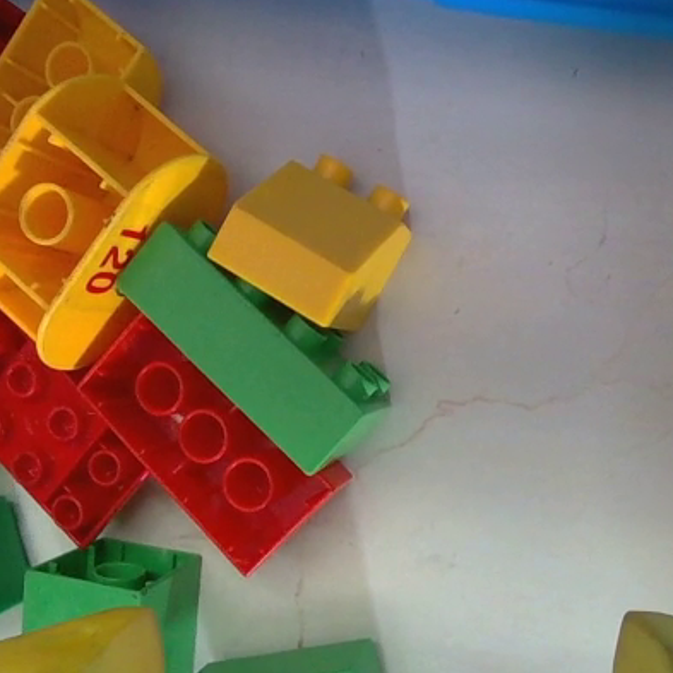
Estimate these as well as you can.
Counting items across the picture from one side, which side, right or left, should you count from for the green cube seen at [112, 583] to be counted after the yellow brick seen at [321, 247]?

right

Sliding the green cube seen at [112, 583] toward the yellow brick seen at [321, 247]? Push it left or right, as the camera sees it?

right

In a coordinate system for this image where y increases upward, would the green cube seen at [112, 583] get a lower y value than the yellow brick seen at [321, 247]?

yes

